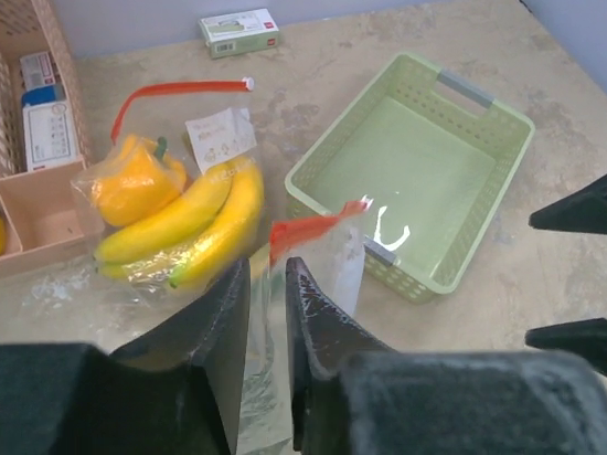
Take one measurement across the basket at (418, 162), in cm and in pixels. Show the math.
True span ~ 21.1 cm
Edge pixels: (331, 125), (491, 221)
Span in pixels = sqrt((491 - 331)**2 + (221 - 125)**2) = 187 px
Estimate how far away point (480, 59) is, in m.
0.737
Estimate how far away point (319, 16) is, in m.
0.741
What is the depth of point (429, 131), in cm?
63.5
